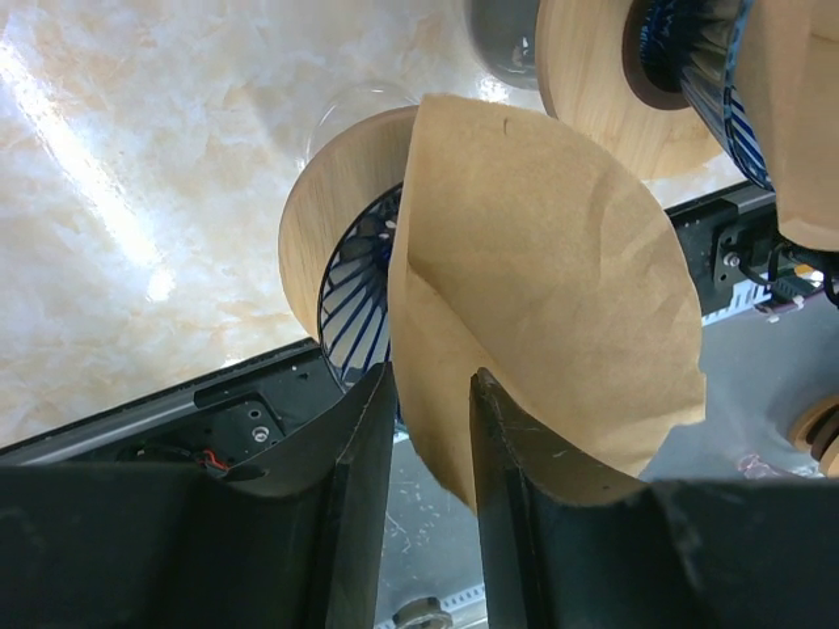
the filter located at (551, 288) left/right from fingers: right 0.038 m
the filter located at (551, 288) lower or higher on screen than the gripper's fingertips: higher
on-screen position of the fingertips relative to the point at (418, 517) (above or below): above
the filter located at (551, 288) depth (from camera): 0.162 m
